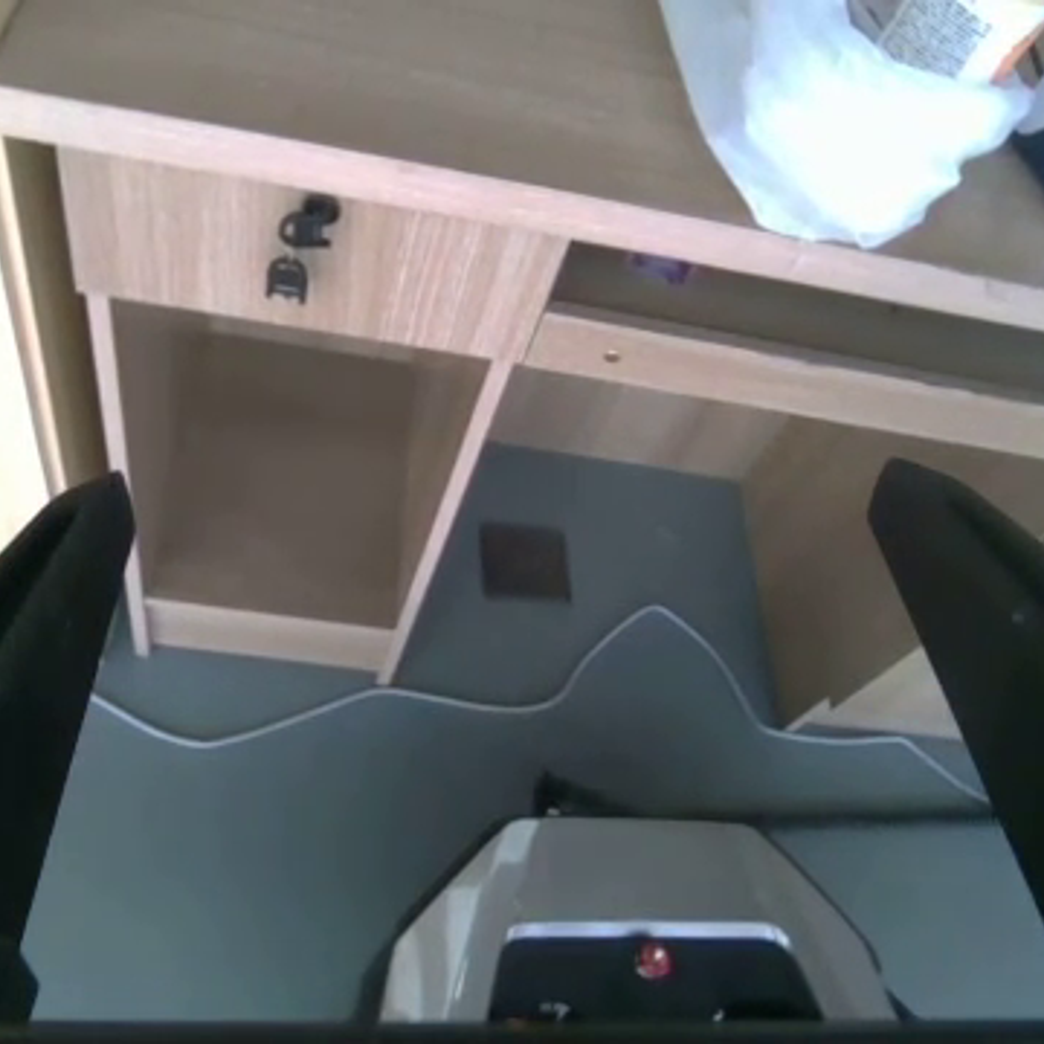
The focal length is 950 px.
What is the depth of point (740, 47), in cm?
51.3
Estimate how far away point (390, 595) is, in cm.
102.6
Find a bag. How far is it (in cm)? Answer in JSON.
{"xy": [845, 131], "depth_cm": 48.0}
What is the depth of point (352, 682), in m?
1.100
